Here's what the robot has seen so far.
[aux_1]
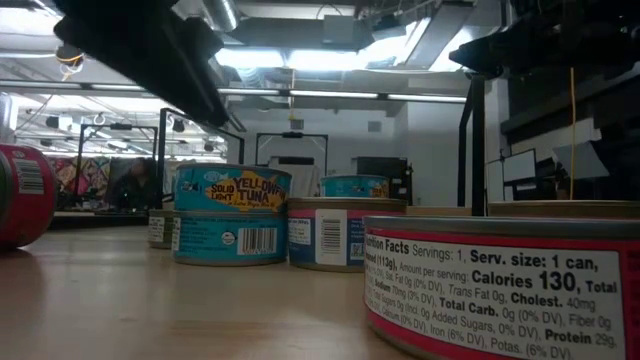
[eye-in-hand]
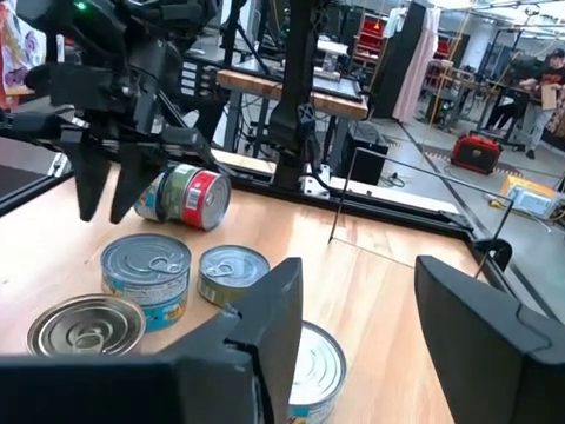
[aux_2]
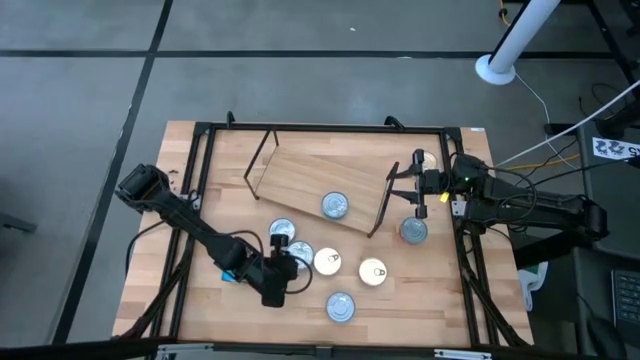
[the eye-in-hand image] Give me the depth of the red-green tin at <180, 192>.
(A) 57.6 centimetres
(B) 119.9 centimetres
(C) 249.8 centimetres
(A) 57.6 centimetres
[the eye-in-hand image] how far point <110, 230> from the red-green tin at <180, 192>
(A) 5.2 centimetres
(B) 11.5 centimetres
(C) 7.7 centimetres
(B) 11.5 centimetres
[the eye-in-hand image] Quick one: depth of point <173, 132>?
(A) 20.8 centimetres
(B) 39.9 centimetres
(B) 39.9 centimetres
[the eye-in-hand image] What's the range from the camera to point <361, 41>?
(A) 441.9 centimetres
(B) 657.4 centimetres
(A) 441.9 centimetres
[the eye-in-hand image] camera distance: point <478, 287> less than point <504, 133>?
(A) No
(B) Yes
(B) Yes
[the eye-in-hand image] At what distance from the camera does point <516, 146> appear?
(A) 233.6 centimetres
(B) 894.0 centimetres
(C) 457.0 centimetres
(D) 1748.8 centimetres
(C) 457.0 centimetres
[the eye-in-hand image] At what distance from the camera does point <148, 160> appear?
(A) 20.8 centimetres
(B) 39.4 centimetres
(B) 39.4 centimetres
